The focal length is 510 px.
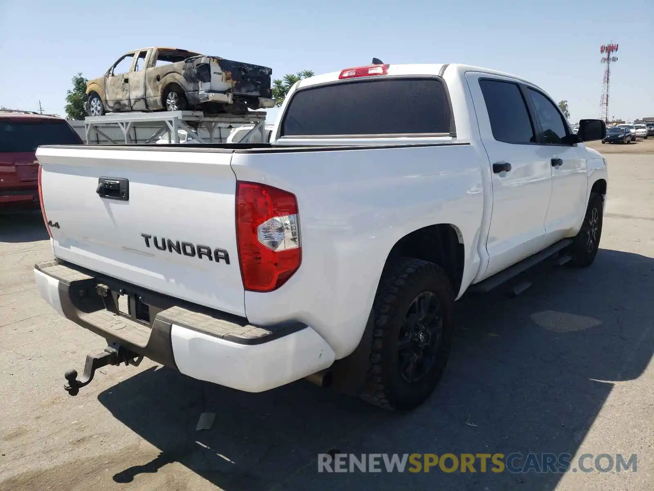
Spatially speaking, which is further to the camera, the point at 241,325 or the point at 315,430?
the point at 315,430

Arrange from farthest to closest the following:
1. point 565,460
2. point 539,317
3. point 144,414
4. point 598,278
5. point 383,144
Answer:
point 598,278
point 539,317
point 383,144
point 144,414
point 565,460

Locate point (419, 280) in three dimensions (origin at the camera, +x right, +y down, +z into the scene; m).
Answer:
(0.50, 0.19, 2.76)

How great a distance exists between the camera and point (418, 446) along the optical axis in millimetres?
2680

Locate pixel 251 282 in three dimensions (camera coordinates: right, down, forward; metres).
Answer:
(-0.31, 0.15, 2.09)

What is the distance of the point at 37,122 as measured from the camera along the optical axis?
8.56 m

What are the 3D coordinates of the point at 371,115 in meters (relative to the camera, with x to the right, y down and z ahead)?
(0.33, -0.98, 3.84)

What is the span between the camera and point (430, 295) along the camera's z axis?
2967 millimetres

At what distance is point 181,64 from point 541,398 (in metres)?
9.29

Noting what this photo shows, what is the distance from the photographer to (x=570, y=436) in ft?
8.98

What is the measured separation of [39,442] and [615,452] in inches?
120

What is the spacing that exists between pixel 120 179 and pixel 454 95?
87.2 inches

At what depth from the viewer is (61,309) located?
2.89 meters

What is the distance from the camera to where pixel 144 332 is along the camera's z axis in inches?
98.3

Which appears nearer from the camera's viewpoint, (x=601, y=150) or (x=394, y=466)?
(x=394, y=466)

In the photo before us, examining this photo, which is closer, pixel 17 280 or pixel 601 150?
pixel 17 280

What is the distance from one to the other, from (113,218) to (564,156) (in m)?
3.82

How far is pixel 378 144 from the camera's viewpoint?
3.77 m

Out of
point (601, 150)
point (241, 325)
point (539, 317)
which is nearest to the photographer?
point (241, 325)

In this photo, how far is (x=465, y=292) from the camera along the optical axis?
3.57 metres

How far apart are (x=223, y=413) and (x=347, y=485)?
0.96 metres

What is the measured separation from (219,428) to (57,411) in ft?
3.44

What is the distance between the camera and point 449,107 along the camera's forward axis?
3488 mm
